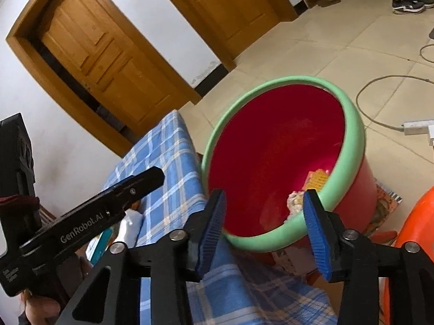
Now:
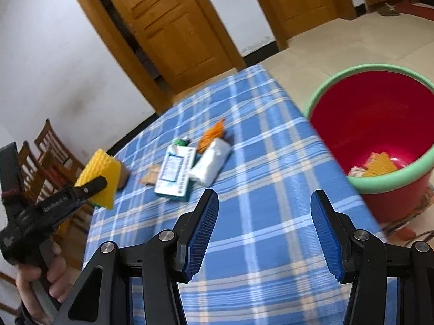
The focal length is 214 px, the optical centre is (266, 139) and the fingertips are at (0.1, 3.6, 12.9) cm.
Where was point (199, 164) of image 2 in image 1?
[119, 235]
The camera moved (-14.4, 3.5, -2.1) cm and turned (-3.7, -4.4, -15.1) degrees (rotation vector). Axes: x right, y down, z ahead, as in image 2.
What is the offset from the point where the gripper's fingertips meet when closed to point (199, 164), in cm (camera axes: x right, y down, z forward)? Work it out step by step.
Same point in image 1: (119, 235)
Lens distortion: too large to triangulate
Estimated depth ~ 29.6 cm
Right of the camera ~ -9.6 cm
Down from the camera ~ 3.7 cm
From the fingertips = (right, down, depth) - fingertips = (-9.6, 3.7, 29.6) - (0.1, 3.6, 12.9) = (-9.7, 0.1, 16.7) cm
Would the fingertips close on that exact spot? no
